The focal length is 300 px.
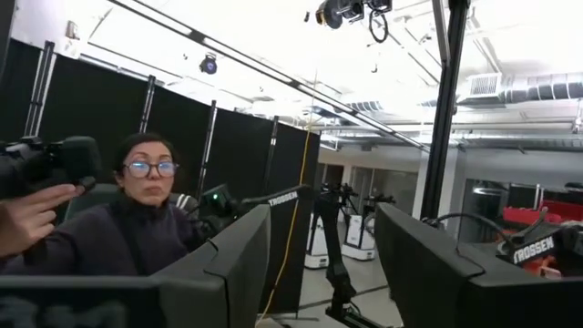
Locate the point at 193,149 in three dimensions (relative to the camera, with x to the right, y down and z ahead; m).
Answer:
(-0.721, -0.114, 2.152)

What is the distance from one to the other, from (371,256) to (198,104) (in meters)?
3.737

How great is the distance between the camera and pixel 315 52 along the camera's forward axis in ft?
12.059

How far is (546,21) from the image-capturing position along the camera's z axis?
105.68 inches

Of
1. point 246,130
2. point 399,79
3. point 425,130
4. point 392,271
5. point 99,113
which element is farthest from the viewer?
point 425,130

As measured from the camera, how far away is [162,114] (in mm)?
2003

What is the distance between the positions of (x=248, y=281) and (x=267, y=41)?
384.2 centimetres

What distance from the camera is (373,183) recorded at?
5.183 metres

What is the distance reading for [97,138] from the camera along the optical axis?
177.0 cm

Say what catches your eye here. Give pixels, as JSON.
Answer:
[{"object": "person", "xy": [128, 219]}]

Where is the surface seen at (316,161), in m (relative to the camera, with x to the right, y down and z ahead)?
(0.218, -0.034, 2.691)

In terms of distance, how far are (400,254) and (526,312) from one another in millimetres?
40

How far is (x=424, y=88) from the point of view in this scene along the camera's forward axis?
4017mm

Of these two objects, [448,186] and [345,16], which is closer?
[345,16]

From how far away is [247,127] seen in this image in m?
2.383

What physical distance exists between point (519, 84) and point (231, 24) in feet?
10.813

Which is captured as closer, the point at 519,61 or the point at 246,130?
the point at 246,130

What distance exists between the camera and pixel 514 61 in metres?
3.296
